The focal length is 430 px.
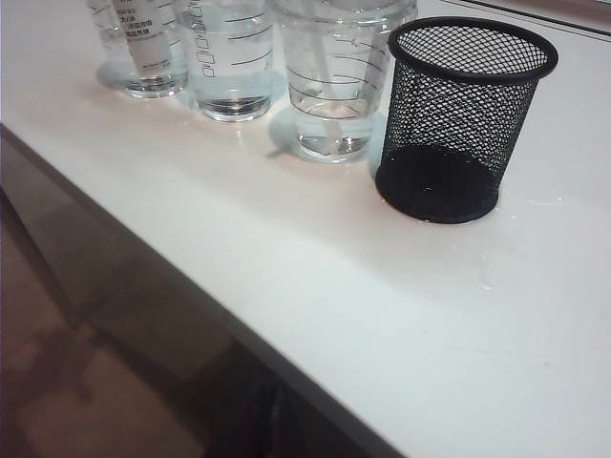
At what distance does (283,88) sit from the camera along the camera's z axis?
1.340 feet

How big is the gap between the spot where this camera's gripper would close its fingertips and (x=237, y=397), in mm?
943

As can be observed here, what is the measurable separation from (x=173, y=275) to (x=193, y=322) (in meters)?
0.90

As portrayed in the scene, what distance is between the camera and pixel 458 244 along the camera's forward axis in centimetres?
26.4

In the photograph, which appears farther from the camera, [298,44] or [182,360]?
[182,360]

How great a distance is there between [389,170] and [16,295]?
49.06 inches

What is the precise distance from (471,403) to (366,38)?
0.20 metres

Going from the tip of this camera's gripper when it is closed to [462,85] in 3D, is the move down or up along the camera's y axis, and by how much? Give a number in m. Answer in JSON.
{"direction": "up", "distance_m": 0.110}

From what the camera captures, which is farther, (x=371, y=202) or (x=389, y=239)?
(x=371, y=202)

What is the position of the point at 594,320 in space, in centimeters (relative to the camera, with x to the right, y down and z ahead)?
(14.7, 4.8, 22.5)

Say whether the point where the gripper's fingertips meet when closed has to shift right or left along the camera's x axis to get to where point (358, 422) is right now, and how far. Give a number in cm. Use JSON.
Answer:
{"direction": "right", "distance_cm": 3.0}

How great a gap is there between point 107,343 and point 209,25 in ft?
3.19

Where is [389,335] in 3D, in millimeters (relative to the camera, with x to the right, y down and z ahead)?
(40, 54, 218)

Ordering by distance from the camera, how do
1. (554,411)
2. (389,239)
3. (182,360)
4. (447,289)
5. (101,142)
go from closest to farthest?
(554,411), (447,289), (389,239), (101,142), (182,360)

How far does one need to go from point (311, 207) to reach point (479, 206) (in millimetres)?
108

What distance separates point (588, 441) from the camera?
182 millimetres

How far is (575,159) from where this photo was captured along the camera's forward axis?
0.33 metres

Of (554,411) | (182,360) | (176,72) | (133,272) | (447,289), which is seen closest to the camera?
(554,411)

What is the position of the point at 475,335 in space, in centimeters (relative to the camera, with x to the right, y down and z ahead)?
(8.3, 5.4, 21.8)

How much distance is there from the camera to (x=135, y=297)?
1168mm

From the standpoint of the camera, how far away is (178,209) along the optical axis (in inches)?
11.25

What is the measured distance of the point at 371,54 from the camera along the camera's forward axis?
0.27m

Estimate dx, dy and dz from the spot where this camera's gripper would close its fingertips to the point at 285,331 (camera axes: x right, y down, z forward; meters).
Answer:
(-0.004, 0.015, 0.123)

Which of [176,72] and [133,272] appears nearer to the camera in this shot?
[176,72]

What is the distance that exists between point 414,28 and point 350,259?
139 millimetres

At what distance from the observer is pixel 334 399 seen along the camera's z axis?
19.6 centimetres

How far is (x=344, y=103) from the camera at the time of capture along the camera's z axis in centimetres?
29.0
